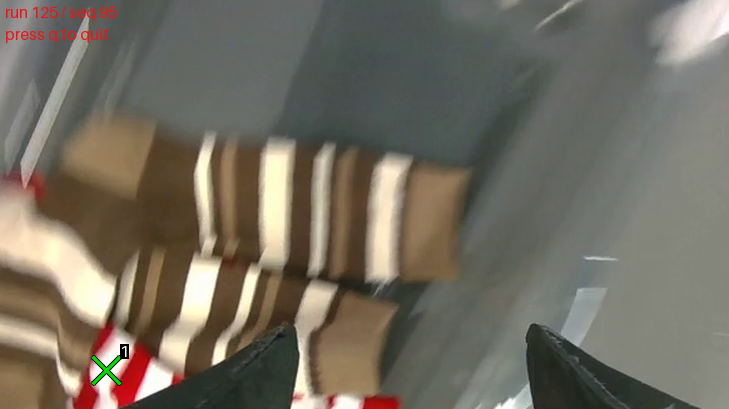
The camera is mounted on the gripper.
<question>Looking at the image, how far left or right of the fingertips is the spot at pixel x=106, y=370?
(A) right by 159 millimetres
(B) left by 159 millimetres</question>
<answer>(B) left by 159 millimetres</answer>
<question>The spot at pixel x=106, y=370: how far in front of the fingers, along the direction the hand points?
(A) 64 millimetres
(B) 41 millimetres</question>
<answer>(B) 41 millimetres</answer>
